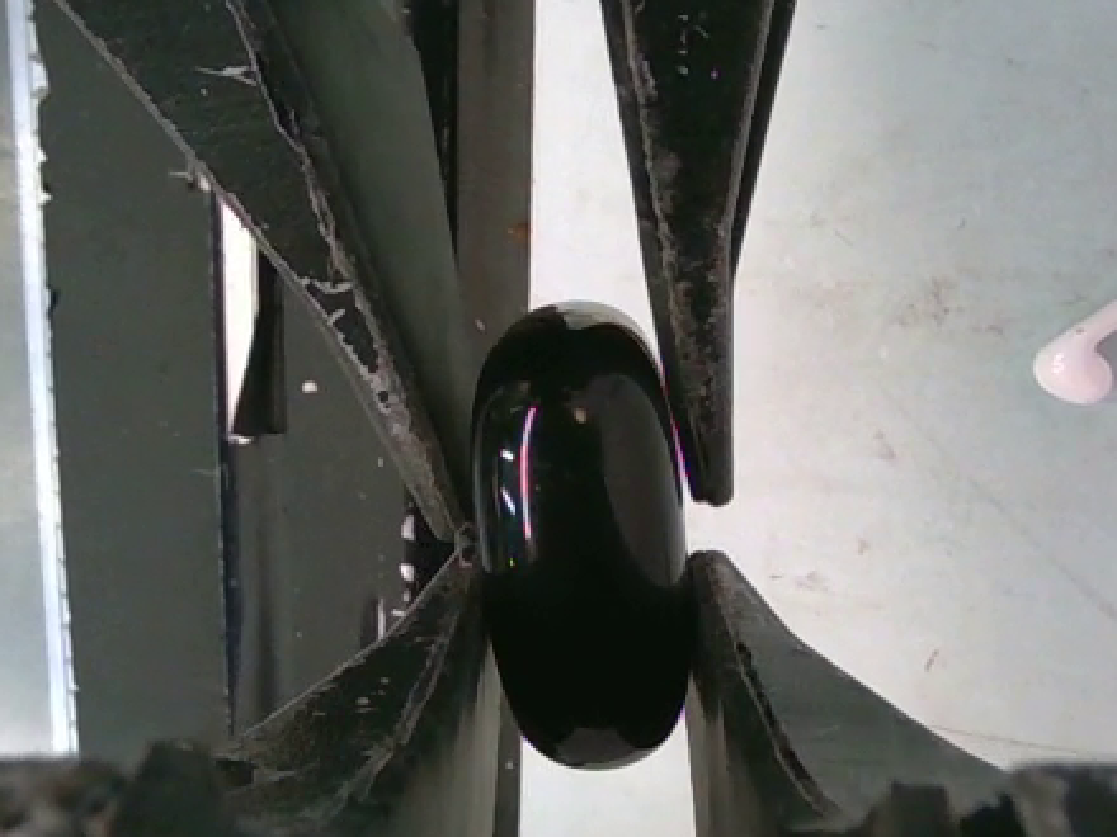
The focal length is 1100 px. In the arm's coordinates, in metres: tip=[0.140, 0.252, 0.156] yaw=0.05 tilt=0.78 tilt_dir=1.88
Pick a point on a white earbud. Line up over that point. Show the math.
White earbud: at (1070, 366)
Spot straight below the gripper: (734, 428)
Error right in the picture ≈ 0.082 m
Error up in the picture ≈ 0.018 m
Picture right, in the arm's axes = (cos(yaw), sin(yaw)) = (cos(0.05), sin(0.05)) = (0.999, 0.050)
Picture up, in the arm's axes = (-sin(yaw), cos(yaw)) = (-0.050, 0.999)
Move = error right · picture right + error up · picture up = 0.082 · (0.999, 0.050) + 0.018 · (-0.050, 0.999) = (0.081, 0.022) m
Goal = tip + move = (0.140, 0.252) + (0.081, 0.022) = (0.221, 0.274) m
Distance to move = √(0.081² + 0.022²) = 0.084 m
Lined up before the move (within 0.02 m)? 0.084 ≥ 0.02, so no
